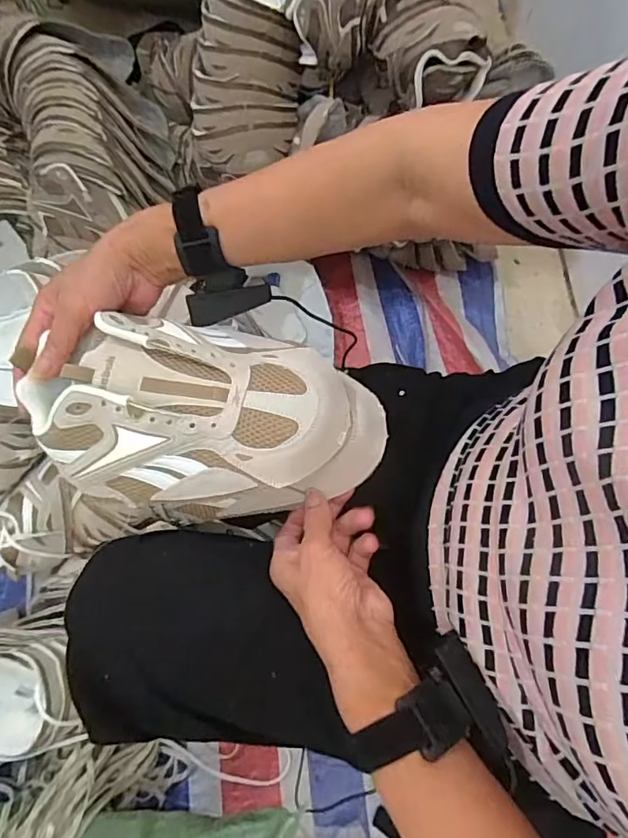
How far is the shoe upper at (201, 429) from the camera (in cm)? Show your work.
Endpoints: (15, 385), (382, 457)
Actual span: about 28.0 cm
Span in the image = sqrt((382 - 15)^2 + (457 - 385)^2) = 374 px
Focal length: about 510 px
Distance from the camera = focal length * actual span / span in the image = 510 * 28.0 / 374 = 38.2 cm
